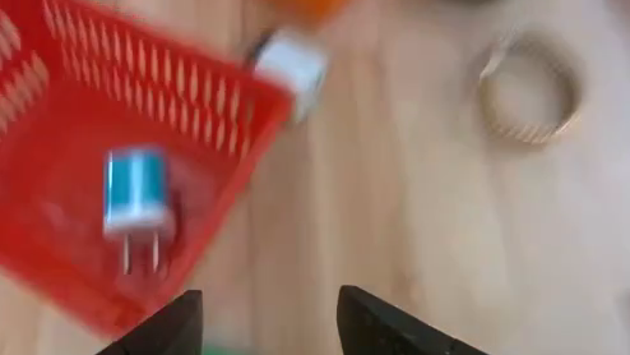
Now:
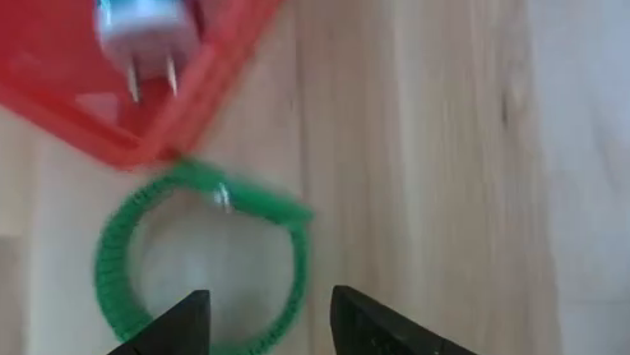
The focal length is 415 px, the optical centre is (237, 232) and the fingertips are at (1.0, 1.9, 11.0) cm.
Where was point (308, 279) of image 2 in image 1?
out of view
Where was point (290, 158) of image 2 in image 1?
[241, 318]
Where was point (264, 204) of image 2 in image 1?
out of view
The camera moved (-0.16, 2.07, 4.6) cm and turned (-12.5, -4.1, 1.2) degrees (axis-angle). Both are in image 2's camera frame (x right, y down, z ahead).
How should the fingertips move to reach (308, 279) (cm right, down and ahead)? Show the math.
Match in image 1: out of view, so can't triangulate
Depth by eye ≈ 13.5 cm
Right of the camera = (x − centre x) × depth / focal length = (308 − 237) × 13.5 / 415 = 2.3 cm
Down from the camera = (y − centre y) × depth / focal length = (279 − 232) × 13.5 / 415 = 1.5 cm
From the fingertips = (right, down, depth) − fingertips = (2.3, 1.5, 13.5) − (1.0, 1.9, 11.0) = (1.3, -0.4, 2.5) cm
If I closed now, would that point be between the fingertips? no
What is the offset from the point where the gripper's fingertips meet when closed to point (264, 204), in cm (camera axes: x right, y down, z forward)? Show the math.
Match in image 1: out of view, so can't triangulate
Depth by eye ≈ 13.3 cm
Right of the camera = (x − centre x) × depth / focal length = (264 − 237) × 13.3 / 415 = 0.9 cm
Down from the camera = (y − centre y) × depth / focal length = (204 − 232) × 13.3 / 415 = -0.9 cm
From the fingertips = (right, down, depth) − fingertips = (0.9, -0.9, 13.3) − (1.0, 1.9, 11.0) = (-0.1, -2.8, 2.3) cm
If I closed now, would that point be between the fingertips? no
